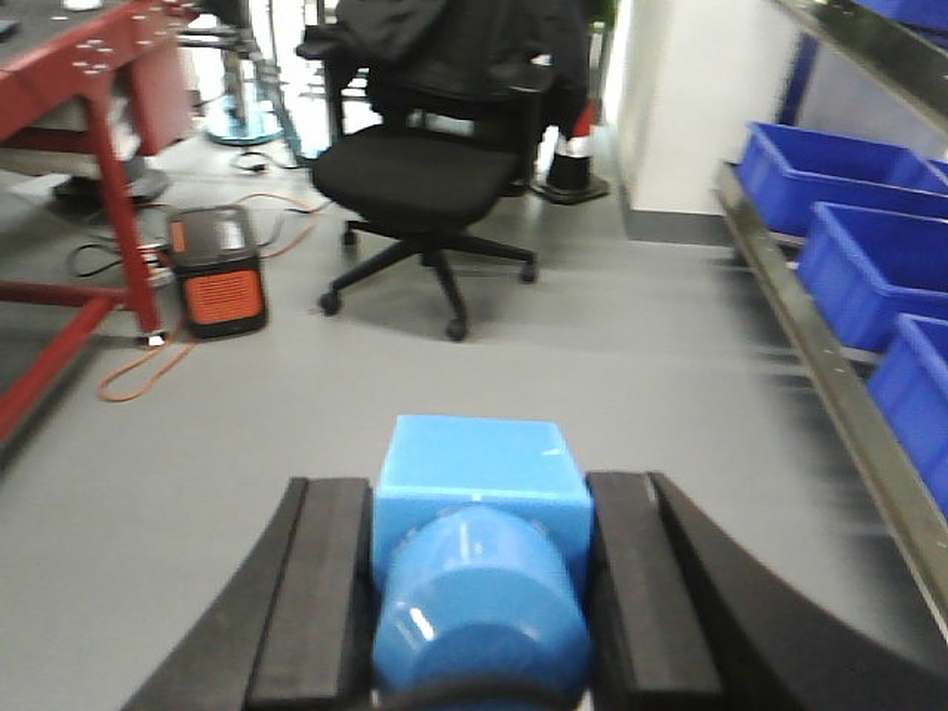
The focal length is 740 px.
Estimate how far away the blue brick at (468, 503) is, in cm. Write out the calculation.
Real size ≈ 3.0 cm
Opposite edges: (375, 502), (591, 506)
Size in pixels = √((591 − 375)² + (506 − 502)²) = 216 px
Depth = focal length × real size / size in pixels = 740 × 3.0 / 216 = 10.3 cm
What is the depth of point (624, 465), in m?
1.63
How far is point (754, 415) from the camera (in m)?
1.79
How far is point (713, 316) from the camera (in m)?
2.11
